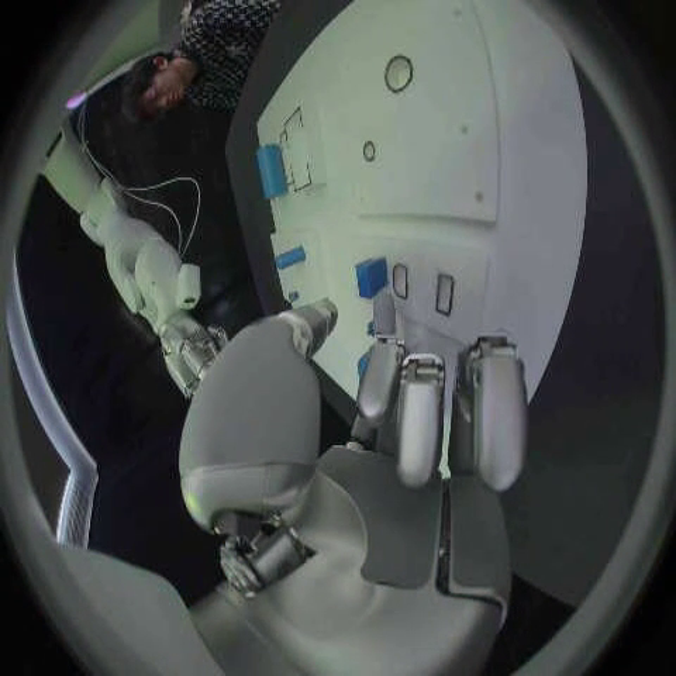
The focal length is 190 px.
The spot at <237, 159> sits 14.3 in from the camera.
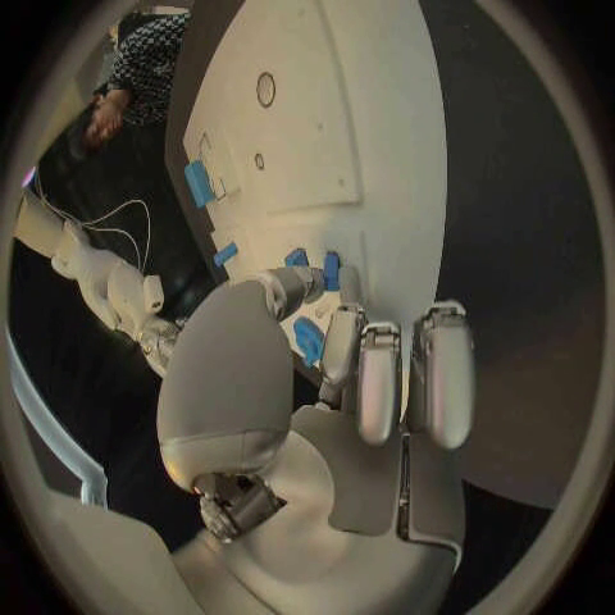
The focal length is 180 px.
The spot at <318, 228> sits 5.3 in from the camera.
